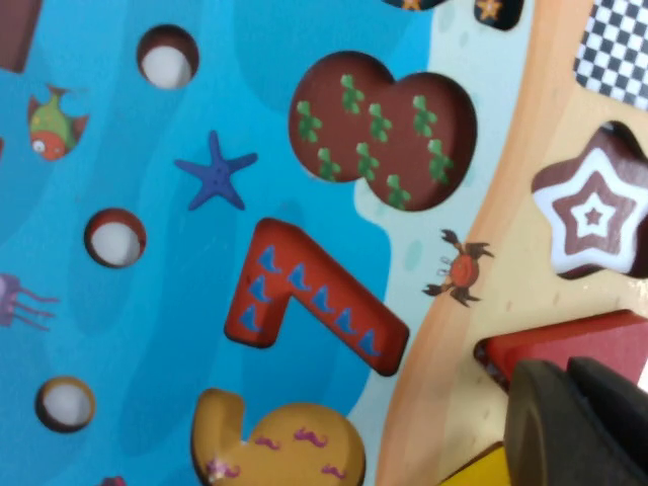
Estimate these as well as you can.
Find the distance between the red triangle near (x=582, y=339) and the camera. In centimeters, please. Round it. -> 12 cm
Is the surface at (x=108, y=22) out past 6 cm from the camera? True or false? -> True
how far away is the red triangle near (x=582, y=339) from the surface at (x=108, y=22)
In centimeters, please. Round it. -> 11 cm
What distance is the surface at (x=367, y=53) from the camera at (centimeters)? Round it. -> 12 cm
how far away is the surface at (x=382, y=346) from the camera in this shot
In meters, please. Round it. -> 0.13 m
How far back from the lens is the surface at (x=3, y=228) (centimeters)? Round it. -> 12 cm
